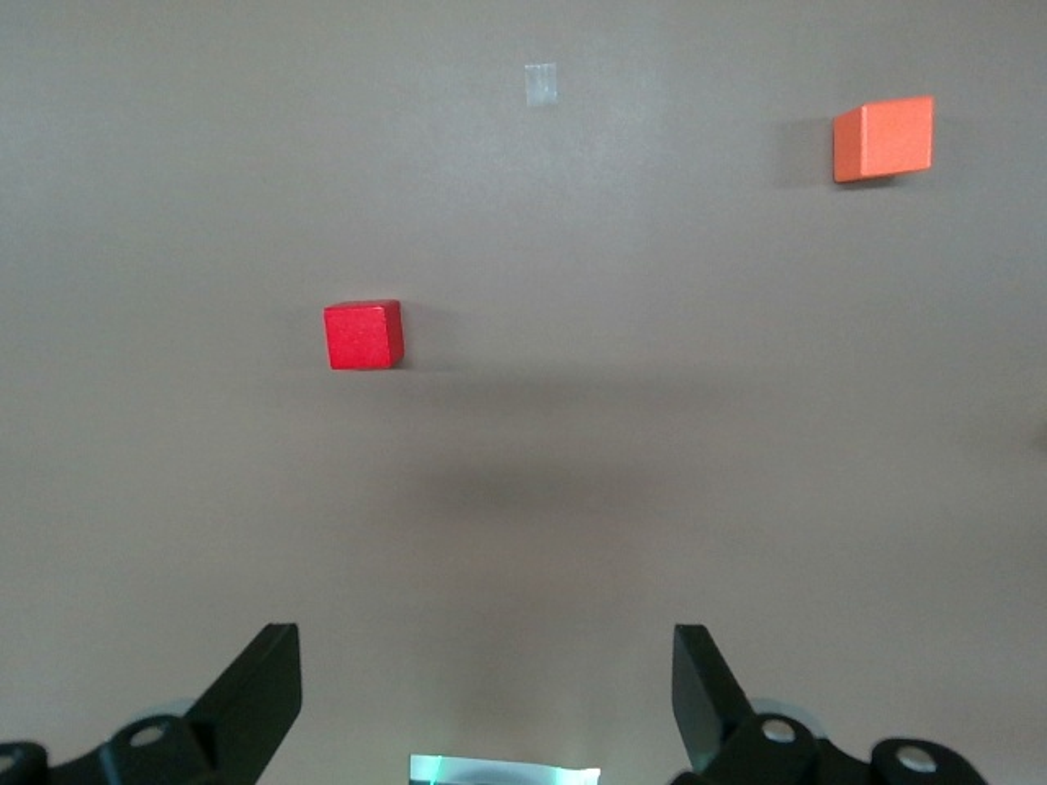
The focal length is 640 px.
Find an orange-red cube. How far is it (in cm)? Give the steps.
Position in the image: (885, 138)
Edge pixels: (878, 102), (889, 176)
Apparent span = √((889 − 878)² + (176 − 102)²) = 75 px
Physical span ≈ 5.2 cm
Depth = focal length × physical span / apparent span = 640 × 5.2 / 75 = 44.4 cm
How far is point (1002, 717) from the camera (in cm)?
61.5
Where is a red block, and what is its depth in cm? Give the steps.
Position in the image: (365, 331)
Edge pixels: (328, 337), (402, 333)
Apparent span = √((402 − 328)² + (337 − 333)²) = 74 px
Physical span ≈ 5.8 cm
Depth = focal length × physical span / apparent span = 640 × 5.8 / 74 = 50.2 cm
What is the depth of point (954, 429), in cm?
54.5
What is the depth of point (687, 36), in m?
0.476
